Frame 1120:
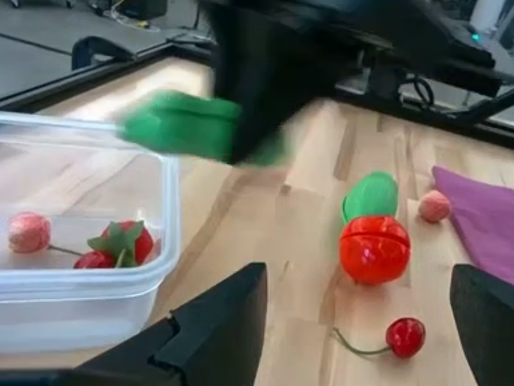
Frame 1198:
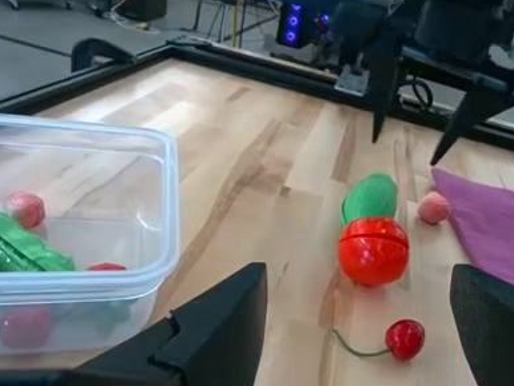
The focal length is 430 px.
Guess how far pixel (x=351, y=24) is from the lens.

I'd estimate 33.8 cm.

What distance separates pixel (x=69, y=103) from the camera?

Pixel (x=69, y=103) sits about 46.7 cm away.

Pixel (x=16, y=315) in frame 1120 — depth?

Its depth is about 22.6 cm.

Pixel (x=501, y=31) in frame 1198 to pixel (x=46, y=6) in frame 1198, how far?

About 262.4 cm.

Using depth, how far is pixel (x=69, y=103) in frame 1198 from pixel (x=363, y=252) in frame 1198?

Straight line: 34.1 cm.

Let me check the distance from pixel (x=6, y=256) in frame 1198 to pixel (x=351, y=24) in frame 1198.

Roughly 28.2 cm.

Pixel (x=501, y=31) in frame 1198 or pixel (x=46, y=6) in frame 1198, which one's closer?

It looks like pixel (x=501, y=31) in frame 1198 is nearer.

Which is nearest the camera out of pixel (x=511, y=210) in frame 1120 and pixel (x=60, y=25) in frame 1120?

Pixel (x=511, y=210) in frame 1120 sits closer.

